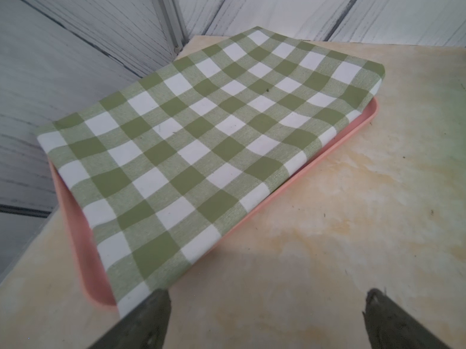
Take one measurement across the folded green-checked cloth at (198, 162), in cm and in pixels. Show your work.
True size ≈ 31.6 cm
Edges: (68, 228), (384, 70)
Size in the image = √((384 - 68)² + (228 - 70)²) = 353 px
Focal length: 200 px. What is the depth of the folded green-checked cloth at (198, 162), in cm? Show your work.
Depth = focal length · true size / size in the image = 200 · 31.6 / 353 = 17.9 cm
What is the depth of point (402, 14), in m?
0.289
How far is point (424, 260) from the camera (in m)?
0.140
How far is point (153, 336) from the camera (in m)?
0.078
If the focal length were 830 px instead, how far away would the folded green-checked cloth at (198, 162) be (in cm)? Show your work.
Depth = focal length · true size / size in the image = 830 · 31.6 / 353 = 74.3 cm
